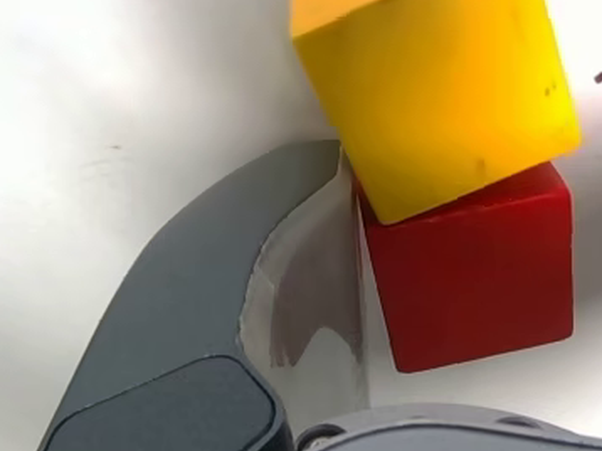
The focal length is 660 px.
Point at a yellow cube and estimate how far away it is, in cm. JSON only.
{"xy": [422, 31], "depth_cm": 10.2}
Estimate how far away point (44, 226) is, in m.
0.16
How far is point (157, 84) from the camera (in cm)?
14.7
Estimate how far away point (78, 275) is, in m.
0.17
